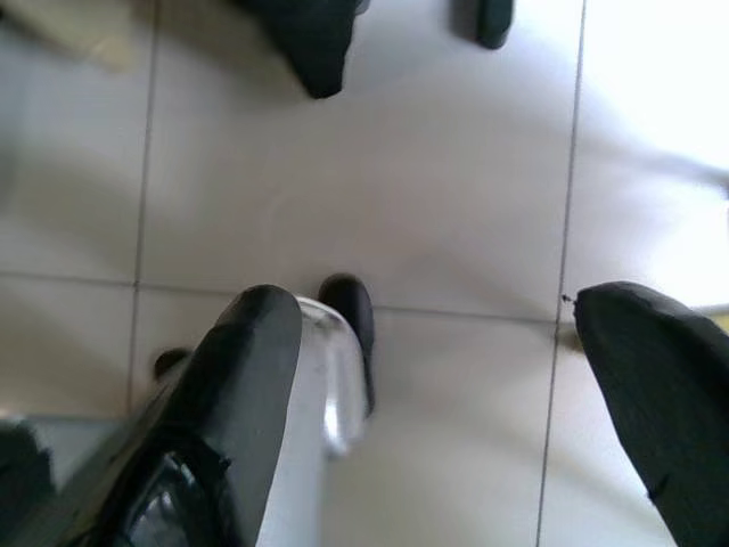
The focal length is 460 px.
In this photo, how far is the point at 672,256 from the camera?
599 millimetres

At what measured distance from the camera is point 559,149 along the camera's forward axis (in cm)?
59.6

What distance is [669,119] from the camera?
588 millimetres

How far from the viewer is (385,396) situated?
1.986 feet

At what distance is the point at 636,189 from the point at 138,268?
67.5 cm

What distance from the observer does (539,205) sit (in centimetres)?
60.1

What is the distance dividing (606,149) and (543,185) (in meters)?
0.091

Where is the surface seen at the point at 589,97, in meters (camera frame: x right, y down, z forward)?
(0.286, -0.221, 0.590)

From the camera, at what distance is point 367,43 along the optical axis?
590mm

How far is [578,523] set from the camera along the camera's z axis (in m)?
0.632

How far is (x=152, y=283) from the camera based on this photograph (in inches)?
24.68

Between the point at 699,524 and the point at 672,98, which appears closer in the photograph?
the point at 699,524

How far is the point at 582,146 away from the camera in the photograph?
0.594 metres

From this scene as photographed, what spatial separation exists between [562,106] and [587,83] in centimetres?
4.2

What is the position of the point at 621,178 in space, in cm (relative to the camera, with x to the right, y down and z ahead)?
(33.0, -11.7, 59.4)

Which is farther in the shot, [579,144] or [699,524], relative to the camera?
[579,144]

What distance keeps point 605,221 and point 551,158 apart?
0.108 m

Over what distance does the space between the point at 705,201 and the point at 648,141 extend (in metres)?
0.106

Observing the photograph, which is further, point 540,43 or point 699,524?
point 540,43

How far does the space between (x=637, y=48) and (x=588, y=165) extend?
0.160m

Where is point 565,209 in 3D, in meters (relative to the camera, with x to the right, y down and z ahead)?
(0.259, -0.078, 0.600)
